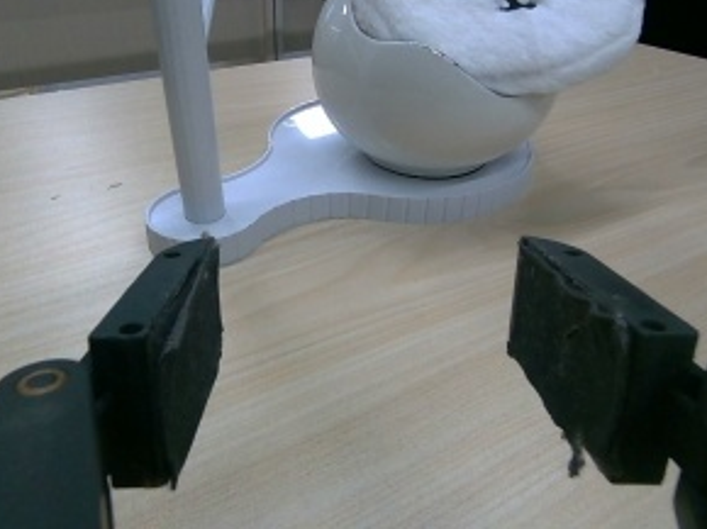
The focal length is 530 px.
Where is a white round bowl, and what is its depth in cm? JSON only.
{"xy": [418, 115], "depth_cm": 25.1}
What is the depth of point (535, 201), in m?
0.304
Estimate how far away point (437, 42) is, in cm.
23.8
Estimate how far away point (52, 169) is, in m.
0.331
